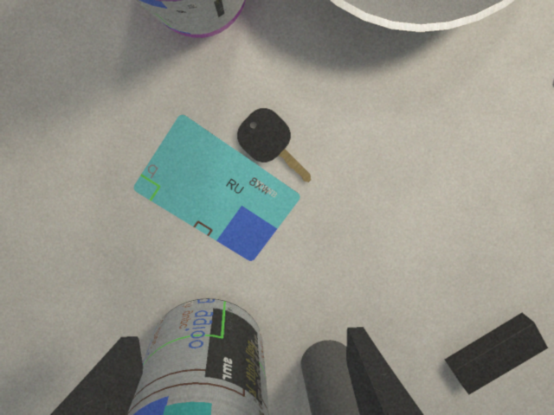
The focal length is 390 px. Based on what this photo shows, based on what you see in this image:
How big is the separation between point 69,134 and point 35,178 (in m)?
0.03

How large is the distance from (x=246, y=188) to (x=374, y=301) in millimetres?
119

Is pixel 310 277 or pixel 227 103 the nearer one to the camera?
pixel 227 103

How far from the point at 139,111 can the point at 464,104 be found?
0.620ft

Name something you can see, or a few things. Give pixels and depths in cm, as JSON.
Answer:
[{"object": "card", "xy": [215, 188], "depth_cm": 23.1}, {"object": "cylinder", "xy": [328, 379], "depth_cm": 23.4}, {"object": "can", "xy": [203, 363], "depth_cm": 19.0}, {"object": "block", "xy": [496, 353], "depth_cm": 27.1}, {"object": "key", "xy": [268, 139], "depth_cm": 22.2}]

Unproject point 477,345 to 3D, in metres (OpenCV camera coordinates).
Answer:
(0.144, 0.099, 0.278)

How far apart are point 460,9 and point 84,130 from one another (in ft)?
0.67

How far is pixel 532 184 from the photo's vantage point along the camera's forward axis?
0.819ft

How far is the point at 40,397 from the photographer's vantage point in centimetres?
26.4

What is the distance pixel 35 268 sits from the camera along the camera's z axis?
236 millimetres

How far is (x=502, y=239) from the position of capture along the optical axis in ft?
0.85

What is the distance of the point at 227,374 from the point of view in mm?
187

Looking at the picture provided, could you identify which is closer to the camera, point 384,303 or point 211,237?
point 211,237

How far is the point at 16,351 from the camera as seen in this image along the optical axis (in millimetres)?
252

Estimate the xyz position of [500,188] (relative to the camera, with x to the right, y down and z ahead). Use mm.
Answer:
(144, -12, 249)

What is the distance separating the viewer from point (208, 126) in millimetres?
221

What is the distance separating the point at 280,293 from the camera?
25.7cm

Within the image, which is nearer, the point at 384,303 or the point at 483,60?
the point at 483,60
